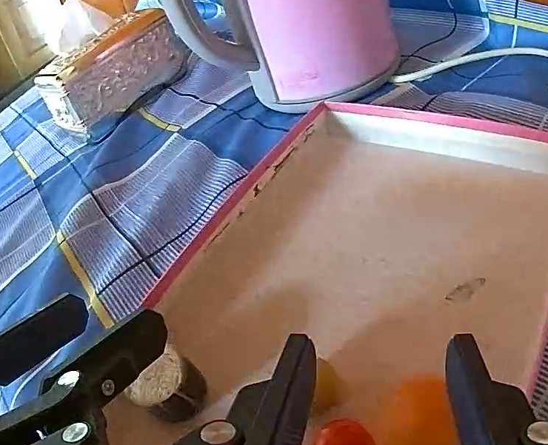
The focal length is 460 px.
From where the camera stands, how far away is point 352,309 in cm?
22.9

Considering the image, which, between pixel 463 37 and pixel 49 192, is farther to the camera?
pixel 49 192

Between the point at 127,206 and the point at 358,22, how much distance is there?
0.801 feet

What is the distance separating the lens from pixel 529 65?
34.0 centimetres

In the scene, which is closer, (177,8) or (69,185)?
(177,8)

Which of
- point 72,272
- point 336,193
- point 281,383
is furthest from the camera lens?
point 72,272

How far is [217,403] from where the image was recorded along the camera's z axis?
0.212m

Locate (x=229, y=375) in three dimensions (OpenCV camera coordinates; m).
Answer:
(-0.025, 0.077, 0.222)

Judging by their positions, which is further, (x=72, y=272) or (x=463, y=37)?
(x=463, y=37)

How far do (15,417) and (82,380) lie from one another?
0.024 m

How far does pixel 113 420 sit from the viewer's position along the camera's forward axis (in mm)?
220

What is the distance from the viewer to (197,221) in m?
0.326

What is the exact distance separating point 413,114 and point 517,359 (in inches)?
6.98

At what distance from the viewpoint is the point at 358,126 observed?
0.321m

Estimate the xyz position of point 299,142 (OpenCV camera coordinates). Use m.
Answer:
(0.017, -0.056, 0.318)

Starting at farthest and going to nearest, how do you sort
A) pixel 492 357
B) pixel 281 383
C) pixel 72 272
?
pixel 72 272, pixel 492 357, pixel 281 383

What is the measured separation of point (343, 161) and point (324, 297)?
114 millimetres

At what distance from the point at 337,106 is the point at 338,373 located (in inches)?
7.73

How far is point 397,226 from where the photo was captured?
25.9 centimetres

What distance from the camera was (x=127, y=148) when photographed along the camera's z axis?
0.459 metres

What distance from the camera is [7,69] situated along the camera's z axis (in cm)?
342.8

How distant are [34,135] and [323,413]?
61.3 cm

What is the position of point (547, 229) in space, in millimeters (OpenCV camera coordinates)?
(150, 4, 220)
